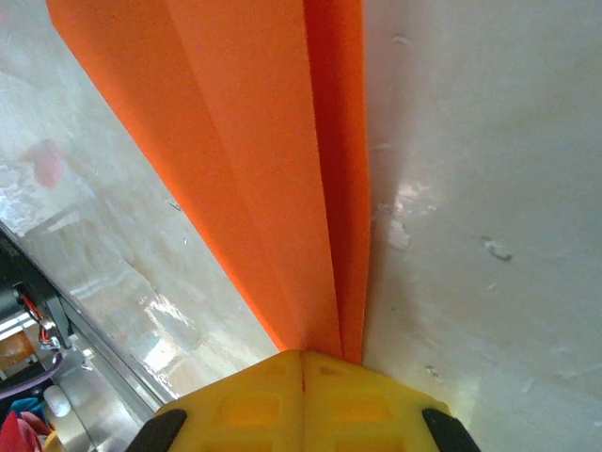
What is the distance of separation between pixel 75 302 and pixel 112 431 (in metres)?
0.25

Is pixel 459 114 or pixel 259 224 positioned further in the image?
pixel 259 224

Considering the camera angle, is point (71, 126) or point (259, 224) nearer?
point (259, 224)

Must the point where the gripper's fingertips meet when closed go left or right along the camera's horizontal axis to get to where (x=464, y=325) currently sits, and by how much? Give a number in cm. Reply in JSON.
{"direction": "right", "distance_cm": 2.6}

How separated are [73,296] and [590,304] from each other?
0.970 feet

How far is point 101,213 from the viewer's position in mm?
152

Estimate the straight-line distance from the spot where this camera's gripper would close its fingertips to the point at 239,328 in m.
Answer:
0.03

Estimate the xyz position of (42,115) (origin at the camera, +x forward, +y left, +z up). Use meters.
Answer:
(0.151, 0.107, 0.047)

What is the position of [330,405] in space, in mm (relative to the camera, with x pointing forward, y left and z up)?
(68, -5, -32)

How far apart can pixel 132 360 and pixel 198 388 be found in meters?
0.08

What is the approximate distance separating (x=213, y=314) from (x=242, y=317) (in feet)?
0.05

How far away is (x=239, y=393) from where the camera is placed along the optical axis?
0.07 m

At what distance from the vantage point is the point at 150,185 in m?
0.11

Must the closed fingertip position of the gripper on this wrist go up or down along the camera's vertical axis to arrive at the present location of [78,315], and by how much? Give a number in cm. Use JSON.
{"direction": "down", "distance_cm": 3.0}

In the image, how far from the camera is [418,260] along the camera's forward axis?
0.06 metres

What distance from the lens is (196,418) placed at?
0.200 feet

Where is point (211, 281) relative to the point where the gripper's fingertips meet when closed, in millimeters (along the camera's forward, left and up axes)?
(18, 28, 20)

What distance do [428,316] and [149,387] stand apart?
21.0 cm

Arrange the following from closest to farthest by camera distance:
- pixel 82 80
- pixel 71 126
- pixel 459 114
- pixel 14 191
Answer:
1. pixel 459 114
2. pixel 82 80
3. pixel 71 126
4. pixel 14 191

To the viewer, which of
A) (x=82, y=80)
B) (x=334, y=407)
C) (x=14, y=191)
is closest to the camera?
(x=334, y=407)

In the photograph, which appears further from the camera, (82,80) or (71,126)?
(71,126)

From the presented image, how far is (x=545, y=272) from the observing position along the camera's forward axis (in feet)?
0.16

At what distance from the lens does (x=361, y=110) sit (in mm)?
55

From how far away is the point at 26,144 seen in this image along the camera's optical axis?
185 mm

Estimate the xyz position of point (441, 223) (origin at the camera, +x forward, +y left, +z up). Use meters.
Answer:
(0.055, -0.021, 0.001)

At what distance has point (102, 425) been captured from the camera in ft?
1.53

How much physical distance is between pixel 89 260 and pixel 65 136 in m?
0.07
